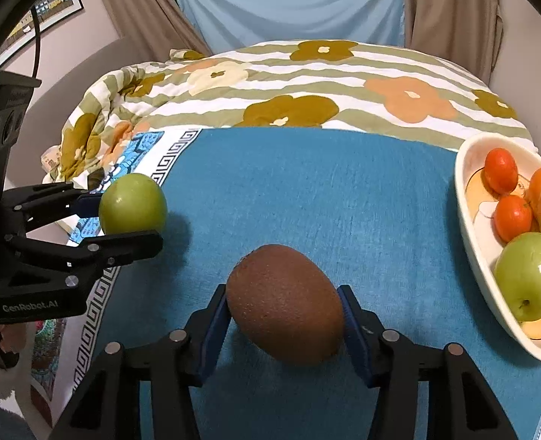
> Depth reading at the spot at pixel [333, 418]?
approx. 8.7 cm
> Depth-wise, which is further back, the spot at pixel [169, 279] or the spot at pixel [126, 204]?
the spot at pixel [169, 279]
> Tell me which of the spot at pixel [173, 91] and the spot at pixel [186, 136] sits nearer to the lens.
the spot at pixel [186, 136]
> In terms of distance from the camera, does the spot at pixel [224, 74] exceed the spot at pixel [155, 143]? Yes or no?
yes
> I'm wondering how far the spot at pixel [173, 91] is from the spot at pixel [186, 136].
approx. 75.5 cm
